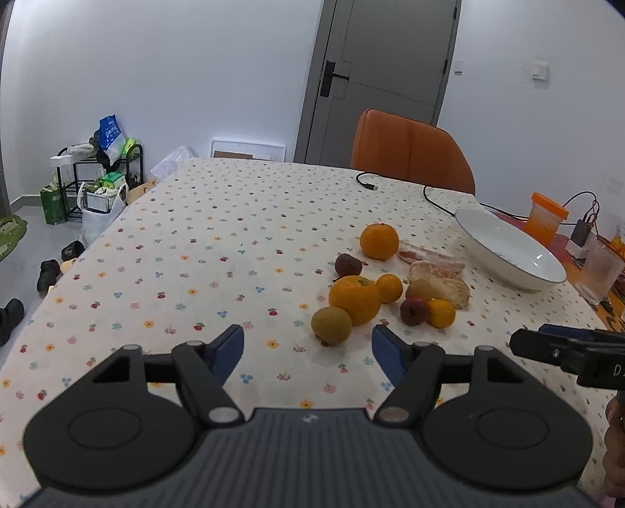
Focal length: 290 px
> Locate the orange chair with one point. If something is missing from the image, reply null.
<410, 151>
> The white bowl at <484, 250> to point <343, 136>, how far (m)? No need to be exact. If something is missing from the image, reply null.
1.57m
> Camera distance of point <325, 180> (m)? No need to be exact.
0.53m
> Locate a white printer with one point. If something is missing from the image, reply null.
null
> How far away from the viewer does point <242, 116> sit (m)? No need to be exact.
1.57m
